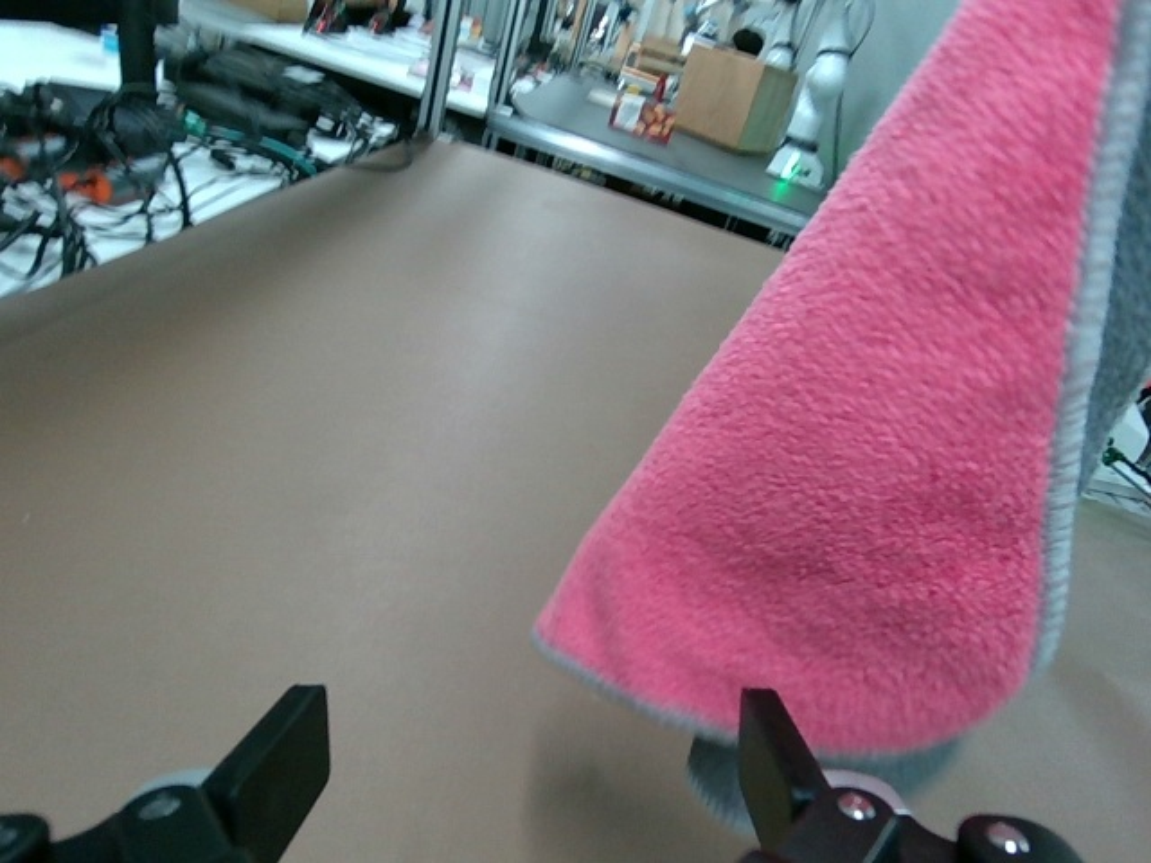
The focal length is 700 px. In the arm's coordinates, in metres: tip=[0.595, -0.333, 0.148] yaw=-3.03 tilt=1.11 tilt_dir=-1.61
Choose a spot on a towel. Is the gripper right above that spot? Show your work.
Towel: at (837, 534)
Going straight down, the gripper lands: below the picture
Error right in the picture ≈ 0.080 m
Error up in the picture ≈ 0.051 m
Picture right, in the arm's axes = (cos(yaw), sin(yaw)) = (cos(-3.03), sin(-3.03)) = (-0.994, -0.111)
Picture up, in the arm's axes = (-sin(yaw), cos(yaw)) = (0.111, -0.994)
Move = error right * picture right + error up * picture up = 0.080 * (-0.994, -0.111) + 0.051 * (0.111, -0.994) = (-0.074, -0.060) m
Goal = tip + move = (0.595, -0.333) + (-0.074, -0.060) = (0.521, -0.393) m
Length of the move = sqrt((-0.074)^2 + (-0.060)^2) = 0.095 m
Lined up (within 0.02 m)? 0.095 >= 0.02, so no
